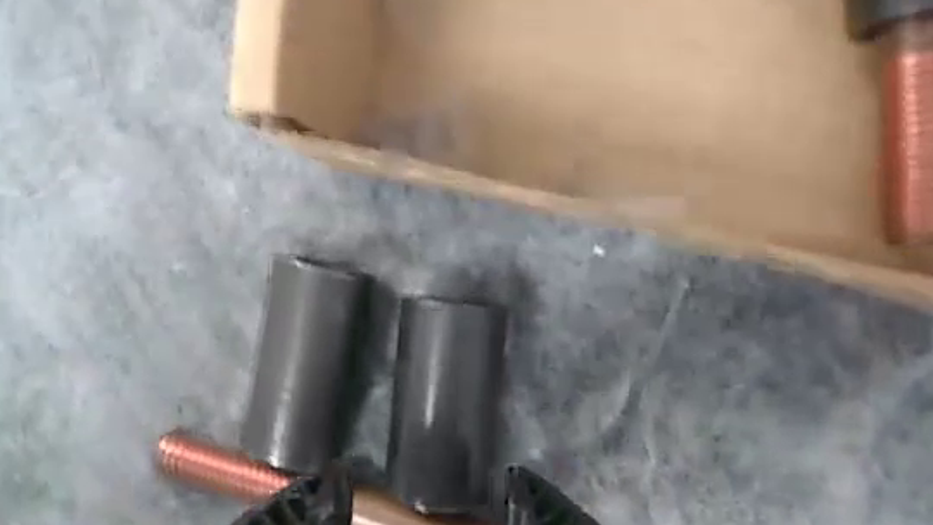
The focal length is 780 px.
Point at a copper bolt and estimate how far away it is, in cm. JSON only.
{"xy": [916, 171], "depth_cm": 12.7}
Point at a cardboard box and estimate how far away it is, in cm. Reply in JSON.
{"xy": [674, 94], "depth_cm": 13.7}
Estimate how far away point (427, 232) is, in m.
0.151
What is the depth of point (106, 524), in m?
0.173
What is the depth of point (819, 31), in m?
0.132
